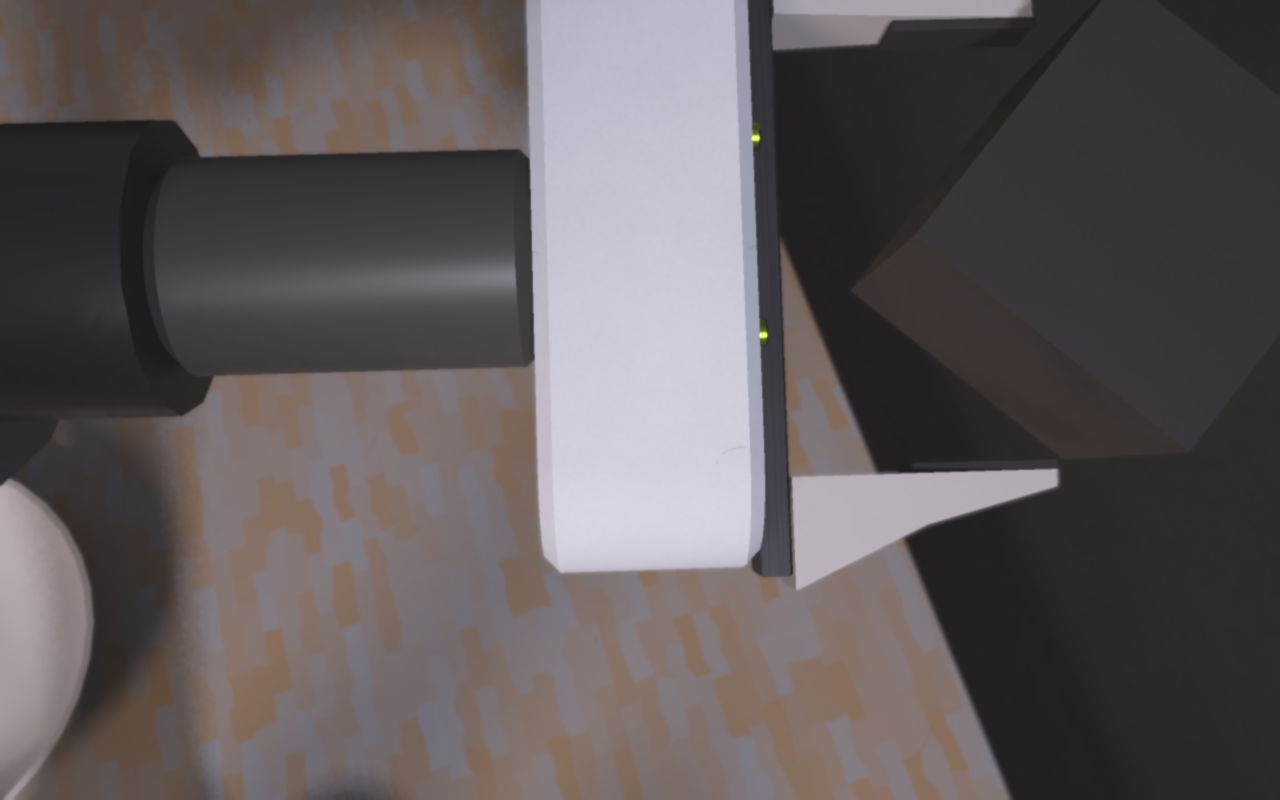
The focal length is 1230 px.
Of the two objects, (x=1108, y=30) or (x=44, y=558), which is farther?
(x=44, y=558)

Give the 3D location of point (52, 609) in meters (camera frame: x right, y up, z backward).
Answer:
(-0.267, -0.095, -0.558)

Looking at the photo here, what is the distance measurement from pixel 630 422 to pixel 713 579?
0.389 meters

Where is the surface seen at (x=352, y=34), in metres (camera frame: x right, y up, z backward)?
(-0.169, 0.215, -0.723)

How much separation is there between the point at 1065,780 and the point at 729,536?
0.570 meters

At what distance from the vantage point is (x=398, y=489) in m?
0.600

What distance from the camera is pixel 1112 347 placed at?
0.653 ft

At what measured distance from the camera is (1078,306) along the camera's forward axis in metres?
0.200

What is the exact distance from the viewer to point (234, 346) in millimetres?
213

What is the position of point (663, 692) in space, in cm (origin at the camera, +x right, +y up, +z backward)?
(1.1, -13.3, -55.8)

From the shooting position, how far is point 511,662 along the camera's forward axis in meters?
0.563

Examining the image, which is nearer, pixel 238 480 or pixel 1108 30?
pixel 1108 30

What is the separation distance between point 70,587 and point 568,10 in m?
0.446

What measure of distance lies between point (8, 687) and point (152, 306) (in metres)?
0.422

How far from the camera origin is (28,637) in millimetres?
562

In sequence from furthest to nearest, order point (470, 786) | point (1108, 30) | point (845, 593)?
point (845, 593), point (470, 786), point (1108, 30)

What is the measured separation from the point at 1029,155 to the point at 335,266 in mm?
116

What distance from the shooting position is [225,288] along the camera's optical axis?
20.7 cm

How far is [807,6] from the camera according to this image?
222 millimetres

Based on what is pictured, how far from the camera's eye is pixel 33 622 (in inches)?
22.15

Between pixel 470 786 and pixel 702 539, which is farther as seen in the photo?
pixel 470 786

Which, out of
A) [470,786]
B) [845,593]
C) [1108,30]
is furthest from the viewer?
[845,593]

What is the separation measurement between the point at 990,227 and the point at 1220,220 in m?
0.038
